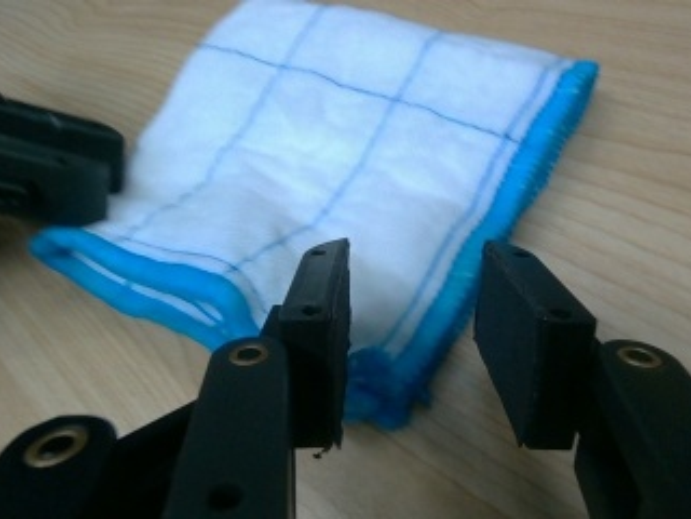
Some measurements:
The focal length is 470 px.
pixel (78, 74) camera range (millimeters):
262
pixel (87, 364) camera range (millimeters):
149
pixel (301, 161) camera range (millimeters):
153
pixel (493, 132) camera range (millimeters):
133
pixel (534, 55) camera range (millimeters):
144
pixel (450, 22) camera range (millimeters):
201
